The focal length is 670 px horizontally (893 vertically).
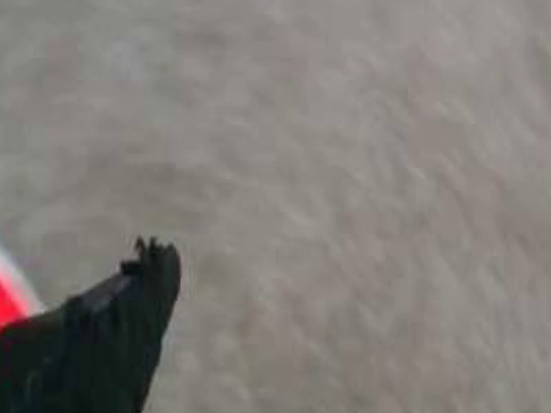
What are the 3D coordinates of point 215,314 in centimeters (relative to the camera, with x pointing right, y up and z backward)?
(-2.3, -3.4, -28.6)

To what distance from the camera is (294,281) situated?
0.299 metres

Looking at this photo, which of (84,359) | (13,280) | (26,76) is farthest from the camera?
(26,76)

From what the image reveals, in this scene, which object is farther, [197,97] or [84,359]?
[197,97]

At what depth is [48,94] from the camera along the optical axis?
31.6 centimetres

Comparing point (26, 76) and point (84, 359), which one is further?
point (26, 76)

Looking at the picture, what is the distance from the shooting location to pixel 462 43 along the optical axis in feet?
1.295

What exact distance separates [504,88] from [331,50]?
0.350 feet

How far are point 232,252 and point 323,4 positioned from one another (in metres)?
0.135

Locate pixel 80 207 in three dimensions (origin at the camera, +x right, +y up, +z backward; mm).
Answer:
(-77, -1, -295)

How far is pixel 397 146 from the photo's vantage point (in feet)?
1.142

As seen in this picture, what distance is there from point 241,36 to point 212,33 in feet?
0.047

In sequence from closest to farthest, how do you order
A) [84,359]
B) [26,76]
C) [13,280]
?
[84,359] < [13,280] < [26,76]

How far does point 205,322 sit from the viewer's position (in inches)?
11.14

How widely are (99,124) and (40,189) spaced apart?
0.113 feet

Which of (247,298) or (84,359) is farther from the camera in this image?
(247,298)

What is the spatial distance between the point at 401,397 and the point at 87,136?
0.159 metres

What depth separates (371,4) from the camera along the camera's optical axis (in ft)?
1.280

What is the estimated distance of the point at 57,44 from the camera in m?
0.329

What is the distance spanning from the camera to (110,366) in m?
0.100

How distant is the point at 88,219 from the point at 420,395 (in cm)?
14.9

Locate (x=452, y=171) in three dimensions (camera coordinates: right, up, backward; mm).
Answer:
(94, 14, -349)

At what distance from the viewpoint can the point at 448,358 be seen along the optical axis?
29.8 cm
